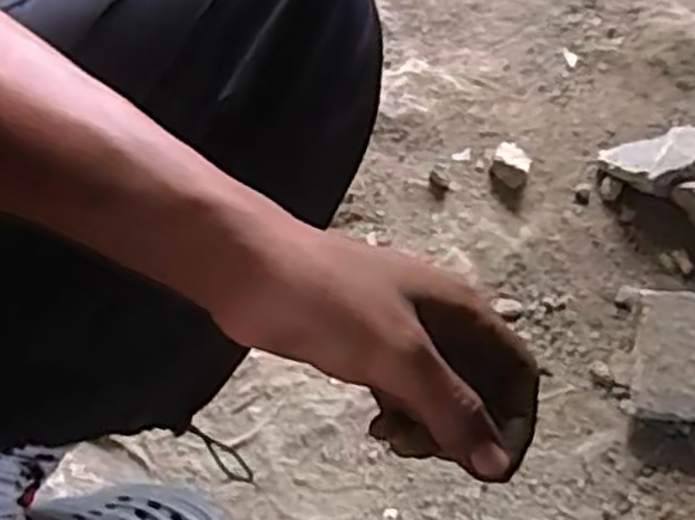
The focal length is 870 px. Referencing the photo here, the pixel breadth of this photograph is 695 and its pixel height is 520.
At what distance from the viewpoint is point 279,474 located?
2.109 feet

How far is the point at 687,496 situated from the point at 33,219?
1.610 ft

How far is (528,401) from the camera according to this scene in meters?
0.36

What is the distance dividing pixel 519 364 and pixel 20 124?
225 millimetres

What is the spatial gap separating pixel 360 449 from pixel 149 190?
0.37 m

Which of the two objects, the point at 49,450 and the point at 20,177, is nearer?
the point at 20,177

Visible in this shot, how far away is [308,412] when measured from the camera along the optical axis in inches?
25.99

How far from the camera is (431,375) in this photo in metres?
0.32

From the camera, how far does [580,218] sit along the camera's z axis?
0.74m

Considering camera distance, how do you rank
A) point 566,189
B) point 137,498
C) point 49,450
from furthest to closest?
point 566,189 → point 137,498 → point 49,450

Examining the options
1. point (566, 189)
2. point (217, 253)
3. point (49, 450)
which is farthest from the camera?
point (566, 189)

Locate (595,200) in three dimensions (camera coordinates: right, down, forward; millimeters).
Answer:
(208, -51, 746)

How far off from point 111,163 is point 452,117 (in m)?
0.48

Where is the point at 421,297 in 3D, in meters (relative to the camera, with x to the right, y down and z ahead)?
(0.028, 0.014, 0.338)

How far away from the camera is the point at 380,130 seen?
77.0cm

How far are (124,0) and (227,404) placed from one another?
1.149 ft

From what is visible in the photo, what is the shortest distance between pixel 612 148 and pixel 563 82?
0.267 feet

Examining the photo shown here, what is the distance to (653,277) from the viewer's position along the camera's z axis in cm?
71.2

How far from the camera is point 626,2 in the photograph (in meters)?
0.83

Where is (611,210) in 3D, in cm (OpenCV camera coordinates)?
(21.9, -4.2, 74.1)

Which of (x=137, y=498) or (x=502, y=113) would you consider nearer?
(x=137, y=498)

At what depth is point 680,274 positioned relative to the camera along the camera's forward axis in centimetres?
71.0

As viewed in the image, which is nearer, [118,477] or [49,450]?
[49,450]
